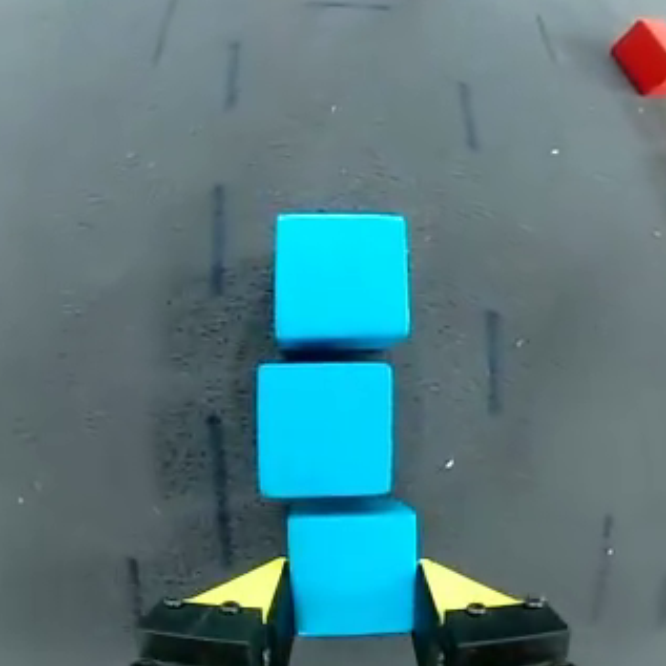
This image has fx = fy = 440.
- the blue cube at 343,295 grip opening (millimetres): 30
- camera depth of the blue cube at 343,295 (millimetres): 97
